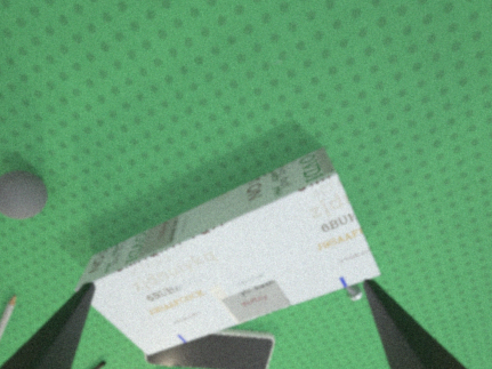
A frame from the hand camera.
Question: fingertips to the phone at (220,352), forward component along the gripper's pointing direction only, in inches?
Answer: 6.3

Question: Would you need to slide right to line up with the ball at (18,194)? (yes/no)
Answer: No.

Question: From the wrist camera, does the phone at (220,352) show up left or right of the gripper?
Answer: left

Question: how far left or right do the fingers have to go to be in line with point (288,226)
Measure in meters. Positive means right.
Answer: 0.045

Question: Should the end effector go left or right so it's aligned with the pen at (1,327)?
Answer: left

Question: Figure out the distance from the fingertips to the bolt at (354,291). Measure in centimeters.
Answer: 25.4

